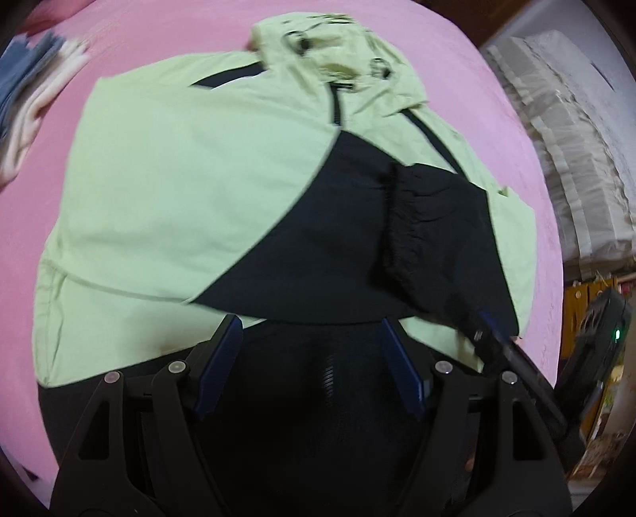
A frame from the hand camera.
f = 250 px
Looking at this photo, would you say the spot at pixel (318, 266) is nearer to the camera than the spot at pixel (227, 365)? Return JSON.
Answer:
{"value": false}
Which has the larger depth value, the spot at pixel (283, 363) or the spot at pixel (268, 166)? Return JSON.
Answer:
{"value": "spot at pixel (268, 166)"}
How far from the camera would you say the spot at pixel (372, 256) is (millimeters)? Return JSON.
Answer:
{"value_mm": 202}
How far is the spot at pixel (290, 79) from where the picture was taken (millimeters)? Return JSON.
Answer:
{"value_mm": 222}
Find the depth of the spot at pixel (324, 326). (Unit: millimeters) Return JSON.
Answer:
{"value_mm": 178}
